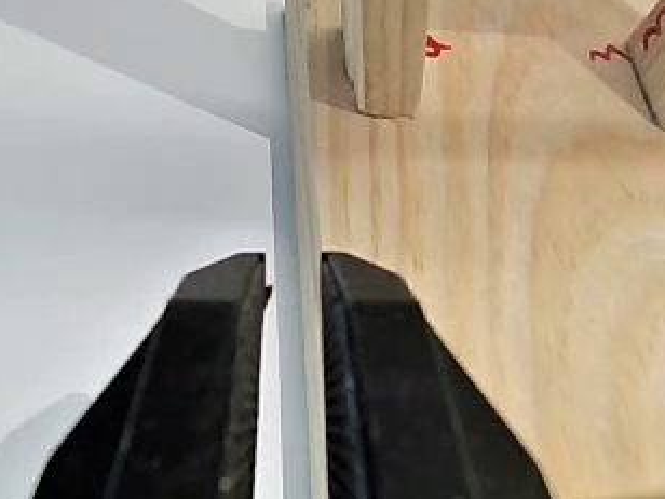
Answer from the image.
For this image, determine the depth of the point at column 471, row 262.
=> Depth: 16.7cm.
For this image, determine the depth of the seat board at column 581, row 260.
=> Depth: 17.5cm.
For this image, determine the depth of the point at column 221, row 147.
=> Depth: 20.5cm.
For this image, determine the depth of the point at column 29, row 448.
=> Depth: 14.9cm.
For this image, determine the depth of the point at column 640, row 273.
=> Depth: 17.7cm.
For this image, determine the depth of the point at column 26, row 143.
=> Depth: 18.6cm.
